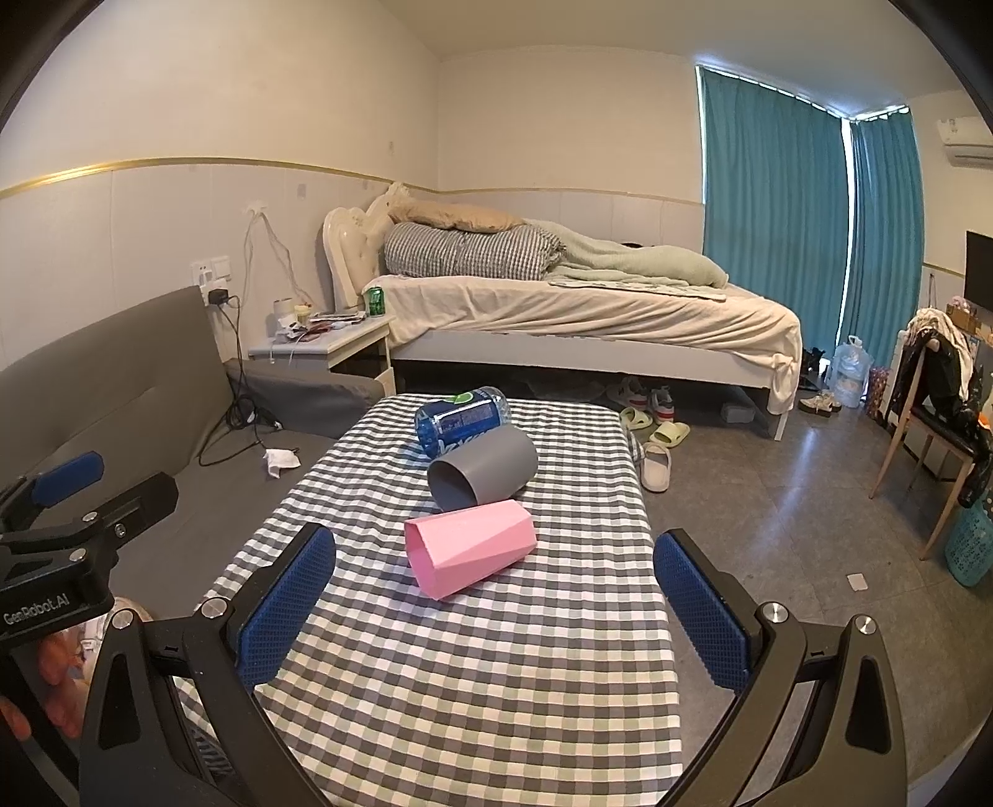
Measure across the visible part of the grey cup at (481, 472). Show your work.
Real size ≈ 11.5 cm
Endpoints: (432, 496), (535, 447)
Size in the image = √((535 − 432)² + (496 − 447)²) = 114 px
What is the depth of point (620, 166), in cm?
232.0
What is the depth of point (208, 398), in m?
0.855
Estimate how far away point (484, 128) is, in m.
2.371
